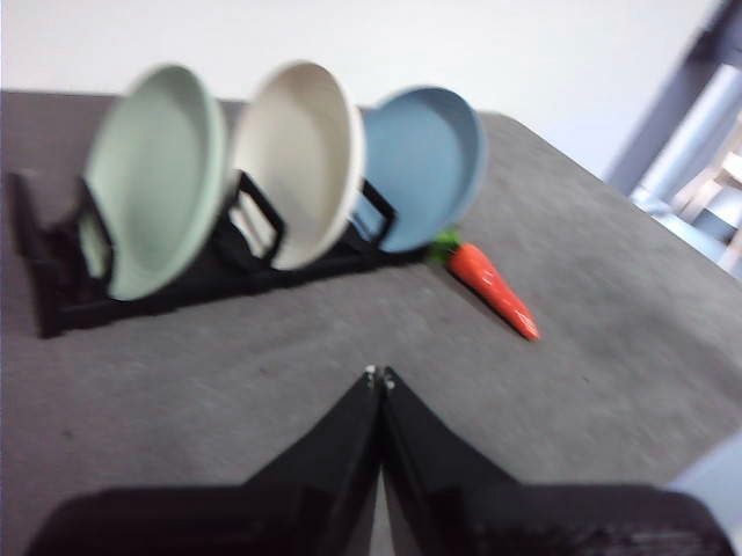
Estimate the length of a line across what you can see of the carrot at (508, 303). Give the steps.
Actual size ~ 13.9 cm
Edge pixels: (455, 250), (539, 334)
Size in the image = sqrt((539 - 455)**2 + (334 - 250)**2) = 119 px
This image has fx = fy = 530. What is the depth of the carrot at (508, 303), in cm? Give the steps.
Depth = focal length * actual size / size in the image = 530 * 13.9 / 119 = 61.9 cm
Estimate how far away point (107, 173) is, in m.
0.492
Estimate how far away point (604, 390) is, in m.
0.568
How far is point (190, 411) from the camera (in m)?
0.400
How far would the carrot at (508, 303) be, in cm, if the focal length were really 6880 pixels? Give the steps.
Depth = focal length * actual size / size in the image = 6880 * 13.9 / 119 = 803.6 cm
